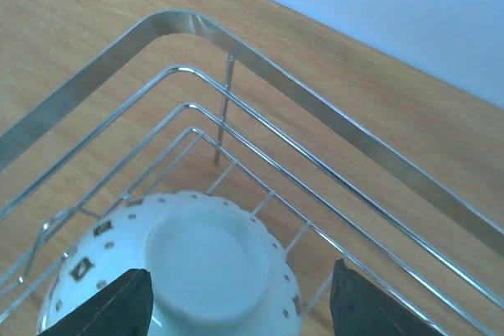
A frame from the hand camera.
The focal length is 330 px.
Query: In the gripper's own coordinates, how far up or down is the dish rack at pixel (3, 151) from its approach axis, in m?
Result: It's 0.027 m up.
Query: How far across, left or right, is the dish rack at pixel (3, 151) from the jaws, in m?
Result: 0.088 m to the left, more or less.
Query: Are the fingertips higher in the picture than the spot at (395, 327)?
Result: Yes.
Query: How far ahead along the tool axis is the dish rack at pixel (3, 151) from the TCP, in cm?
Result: I'd say 3.9 cm.
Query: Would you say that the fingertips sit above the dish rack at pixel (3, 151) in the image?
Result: No.
